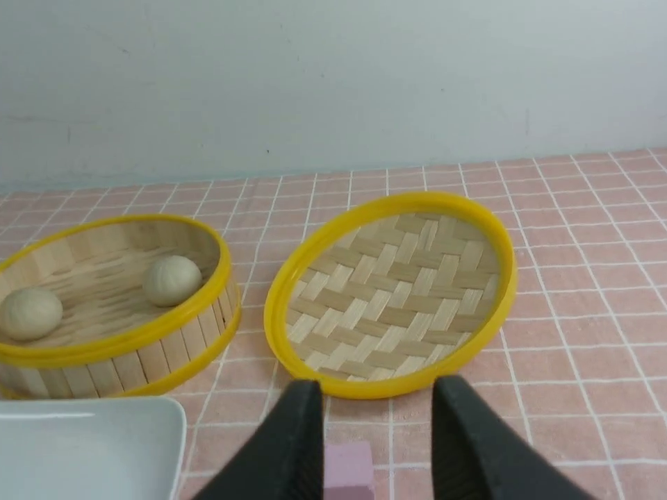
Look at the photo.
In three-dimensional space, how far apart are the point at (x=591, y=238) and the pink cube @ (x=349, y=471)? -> Roughly 39.8 cm in a straight line.
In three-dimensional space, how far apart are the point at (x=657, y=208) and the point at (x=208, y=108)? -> Roughly 55.7 cm in a straight line.
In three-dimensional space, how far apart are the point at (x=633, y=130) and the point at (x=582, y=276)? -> Roughly 30.9 cm in a straight line.
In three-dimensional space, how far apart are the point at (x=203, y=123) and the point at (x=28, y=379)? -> Roughly 44.4 cm in a straight line.
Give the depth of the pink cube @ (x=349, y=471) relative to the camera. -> Roughly 39.1 cm from the viewpoint.
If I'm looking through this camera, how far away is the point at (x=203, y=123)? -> Close to 84.7 cm.
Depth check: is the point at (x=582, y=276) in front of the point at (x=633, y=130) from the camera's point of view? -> yes
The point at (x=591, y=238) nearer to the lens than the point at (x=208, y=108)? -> yes
